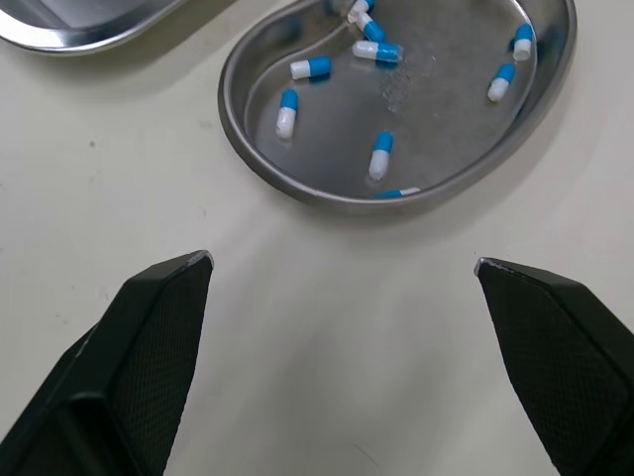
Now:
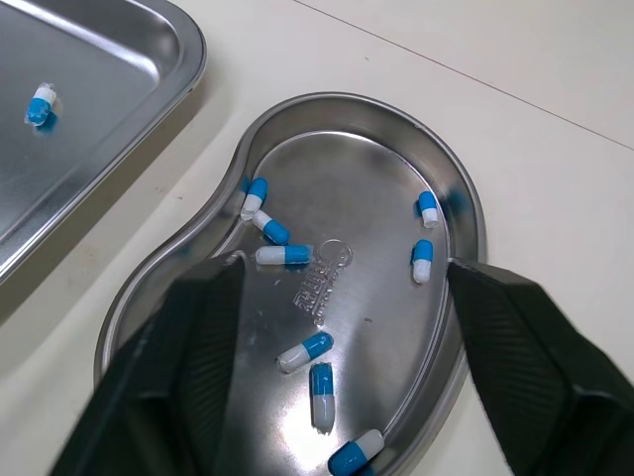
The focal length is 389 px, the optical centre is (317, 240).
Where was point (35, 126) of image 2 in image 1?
out of view
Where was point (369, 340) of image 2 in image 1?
[432, 132]
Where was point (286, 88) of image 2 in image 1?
out of view
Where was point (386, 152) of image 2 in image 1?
out of view
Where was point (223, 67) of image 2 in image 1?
out of view
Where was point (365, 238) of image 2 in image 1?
[452, 56]
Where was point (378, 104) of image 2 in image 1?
out of view
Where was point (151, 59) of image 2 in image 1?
out of view
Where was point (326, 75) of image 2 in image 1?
out of view
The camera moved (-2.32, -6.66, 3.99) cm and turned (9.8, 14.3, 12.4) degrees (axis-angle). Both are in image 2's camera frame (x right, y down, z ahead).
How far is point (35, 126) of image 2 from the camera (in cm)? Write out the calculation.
Same point in image 1: out of view, so can't triangulate
Depth by eye ~ 18.7 cm
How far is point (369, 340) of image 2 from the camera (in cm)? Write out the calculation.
Same point in image 1: (432, 132)
Lens distortion: small
Without the rotation = (432, 132) rotated by (-9.8, -14.3, -12.4) degrees = (313, 193)
Parallax in y = 193 - 340 = -147 px
Pixels from centre = 193 - 240 = -47 px
Depth = (focal length * move down - pixels from centre * move ahead) / parallax = (389 * (-6.66) - (-47) * 3.99) / (-147) = (-2590.74 - (-187.53)) / (-147) = -2403.21 / (-147) = 16.3 cm
